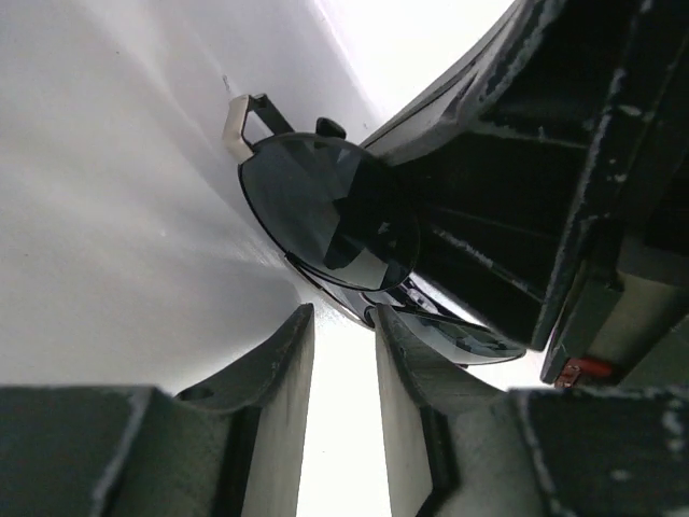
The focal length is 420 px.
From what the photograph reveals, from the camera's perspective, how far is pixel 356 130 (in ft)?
0.489

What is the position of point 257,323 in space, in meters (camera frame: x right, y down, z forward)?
(-0.030, 0.021, 0.141)

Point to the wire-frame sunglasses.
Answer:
[324,206]

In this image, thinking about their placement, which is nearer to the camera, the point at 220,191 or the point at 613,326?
the point at 613,326

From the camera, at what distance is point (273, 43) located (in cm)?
12.4

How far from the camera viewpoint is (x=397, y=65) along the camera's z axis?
153mm

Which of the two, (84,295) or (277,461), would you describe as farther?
(84,295)

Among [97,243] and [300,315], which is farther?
[300,315]

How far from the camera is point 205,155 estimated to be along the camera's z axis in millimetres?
119

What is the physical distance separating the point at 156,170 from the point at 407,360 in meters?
0.081

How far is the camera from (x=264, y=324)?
5.64 inches

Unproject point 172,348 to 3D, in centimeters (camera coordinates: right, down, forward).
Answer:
(-5.2, 2.6, 12.5)

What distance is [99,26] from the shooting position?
9.7 cm

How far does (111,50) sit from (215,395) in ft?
0.281

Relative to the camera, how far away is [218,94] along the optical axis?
0.117m

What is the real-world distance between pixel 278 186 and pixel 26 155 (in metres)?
0.057

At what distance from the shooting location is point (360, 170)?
0.099 metres

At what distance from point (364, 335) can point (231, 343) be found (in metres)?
0.058
